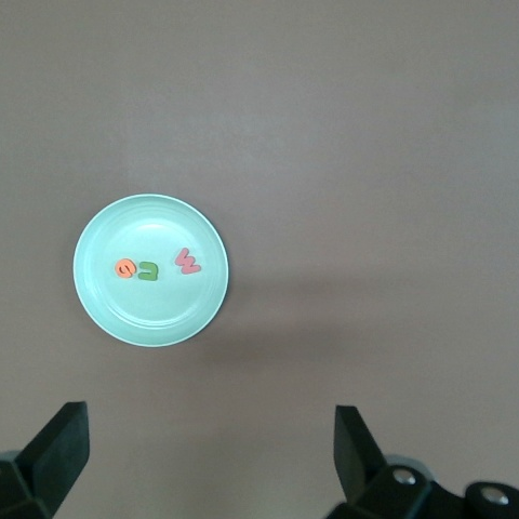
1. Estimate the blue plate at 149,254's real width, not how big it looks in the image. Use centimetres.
19.6 centimetres
